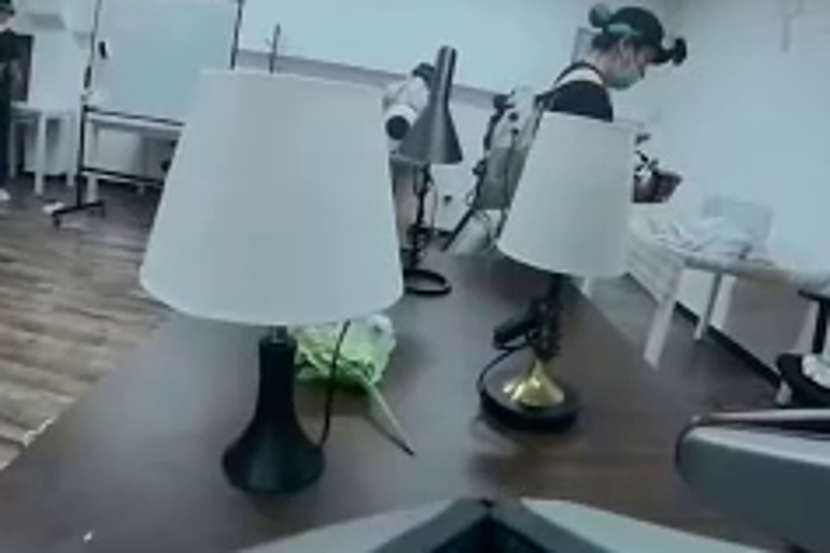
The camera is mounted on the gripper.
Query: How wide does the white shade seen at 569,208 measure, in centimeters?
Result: 12.3 centimeters
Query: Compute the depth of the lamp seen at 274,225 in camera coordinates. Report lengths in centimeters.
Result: 34.3 centimeters
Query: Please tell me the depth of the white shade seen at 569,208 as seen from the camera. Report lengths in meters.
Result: 0.558 meters
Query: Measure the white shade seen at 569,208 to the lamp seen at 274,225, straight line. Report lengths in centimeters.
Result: 31.8 centimeters
